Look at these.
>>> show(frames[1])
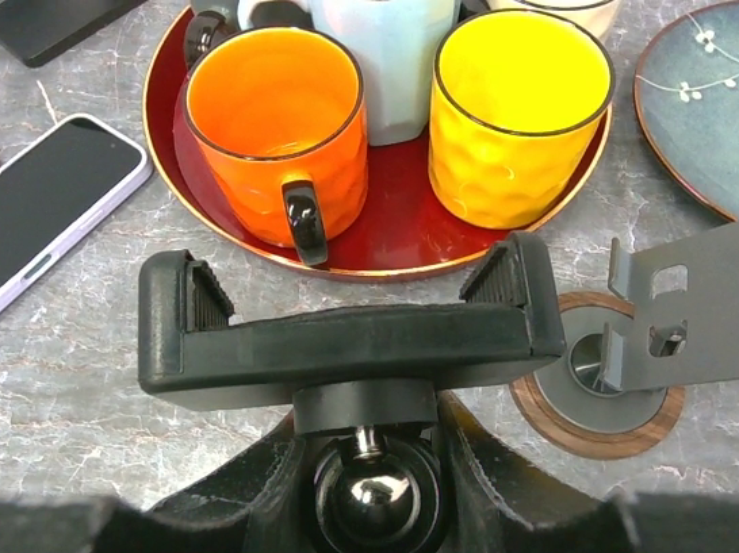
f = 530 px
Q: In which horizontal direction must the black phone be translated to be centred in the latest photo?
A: Right.
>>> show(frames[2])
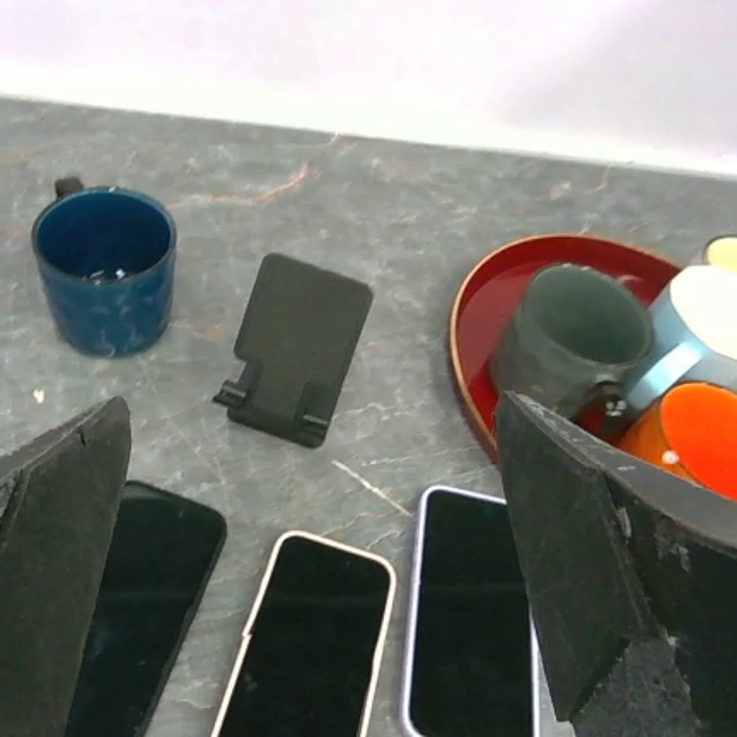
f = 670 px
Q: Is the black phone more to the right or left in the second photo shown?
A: Left.
